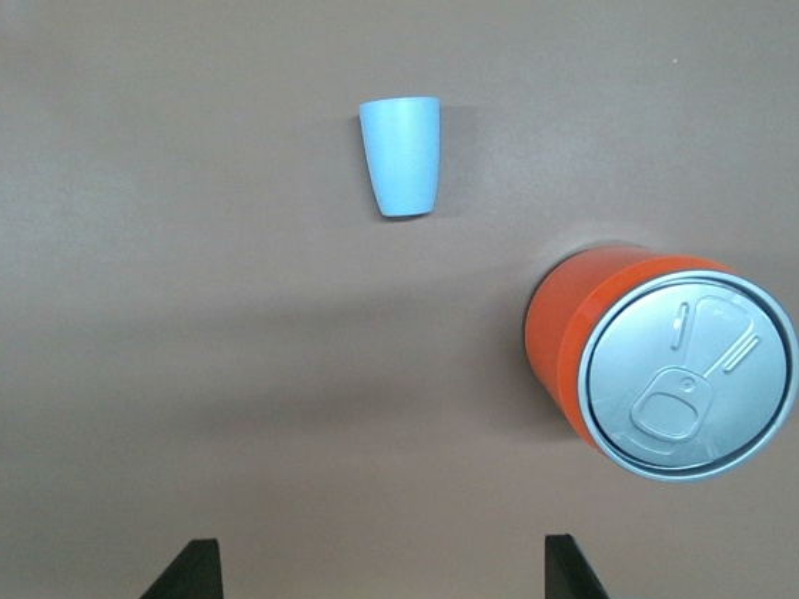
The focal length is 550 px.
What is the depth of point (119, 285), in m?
0.626
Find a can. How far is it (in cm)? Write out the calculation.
Position in the image: (665, 355)
Opposite edges: (598, 448), (721, 264)
Apparent span = √((721 − 598)² + (448 − 264)²) = 221 px
Actual span ≈ 16.5 cm
Distance = focal length × actual span / apparent span = 550 × 16.5 / 221 = 41.1 cm
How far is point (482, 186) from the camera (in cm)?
58.9
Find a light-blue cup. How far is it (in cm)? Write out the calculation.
Position in the image: (398, 124)
Opposite edges: (399, 97), (399, 216)
Apparent span = 216 − 97 = 119 px
Actual span ≈ 10.9 cm
Distance = focal length × actual span / apparent span = 550 × 10.9 / 119 = 50.4 cm
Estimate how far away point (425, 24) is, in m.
0.558
